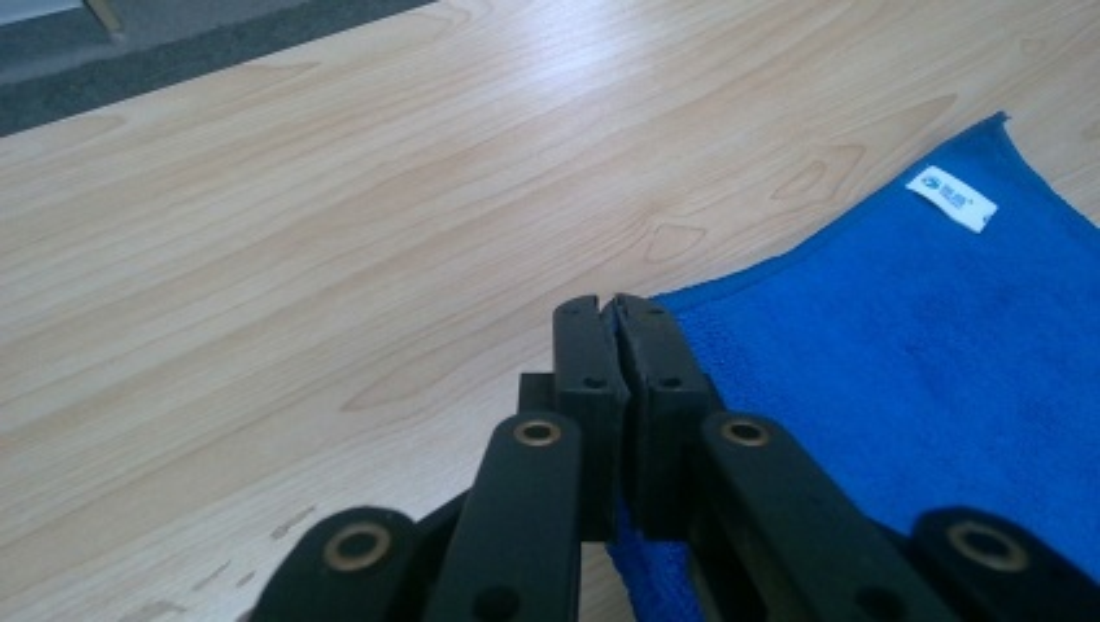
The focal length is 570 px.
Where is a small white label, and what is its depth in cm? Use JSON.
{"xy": [950, 200], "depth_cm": 24.7}
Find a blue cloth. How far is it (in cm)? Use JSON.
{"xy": [906, 377], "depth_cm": 20.6}
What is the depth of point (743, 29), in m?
0.302
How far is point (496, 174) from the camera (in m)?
0.243
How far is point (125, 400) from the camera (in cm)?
18.6
